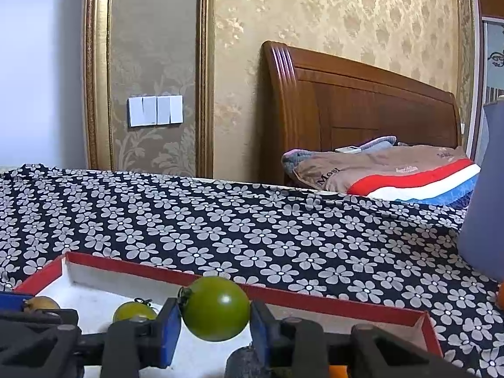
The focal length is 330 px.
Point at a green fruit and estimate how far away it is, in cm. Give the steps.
Position in the image: (213, 305)
Edge pixels: (214, 276), (214, 341)
Apparent span = 341 - 276 = 65 px
Actual span: about 2.8 cm
Distance = focal length * actual span / apparent span = 330 * 2.8 / 65 = 14.2 cm
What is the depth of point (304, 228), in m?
0.42
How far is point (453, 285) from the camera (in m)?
0.30
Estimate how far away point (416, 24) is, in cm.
146.0
